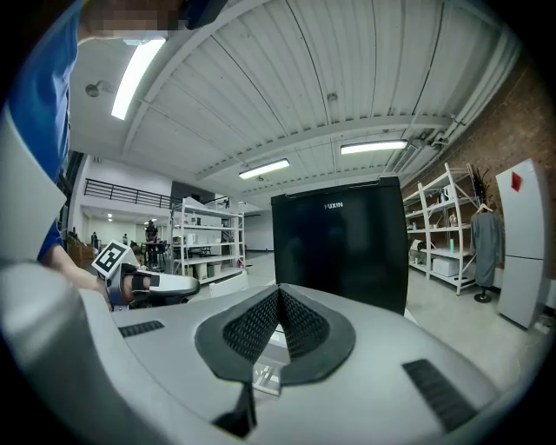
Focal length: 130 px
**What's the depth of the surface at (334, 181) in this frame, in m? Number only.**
3.99

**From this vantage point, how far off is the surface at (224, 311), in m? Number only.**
0.07

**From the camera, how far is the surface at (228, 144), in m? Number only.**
2.35

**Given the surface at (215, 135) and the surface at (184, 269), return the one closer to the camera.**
surface at (215, 135)

